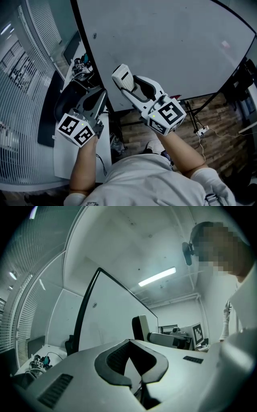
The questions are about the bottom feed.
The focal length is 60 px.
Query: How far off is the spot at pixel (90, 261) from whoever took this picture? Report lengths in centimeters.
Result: 186.0 cm
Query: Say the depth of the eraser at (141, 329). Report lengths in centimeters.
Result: 14.3 cm
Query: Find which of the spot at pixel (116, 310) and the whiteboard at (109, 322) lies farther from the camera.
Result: the spot at pixel (116, 310)
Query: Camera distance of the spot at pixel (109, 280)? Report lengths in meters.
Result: 0.331 m
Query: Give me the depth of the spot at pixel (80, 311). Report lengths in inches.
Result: 7.4 in
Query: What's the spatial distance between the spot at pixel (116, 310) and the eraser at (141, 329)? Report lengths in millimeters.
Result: 223 mm
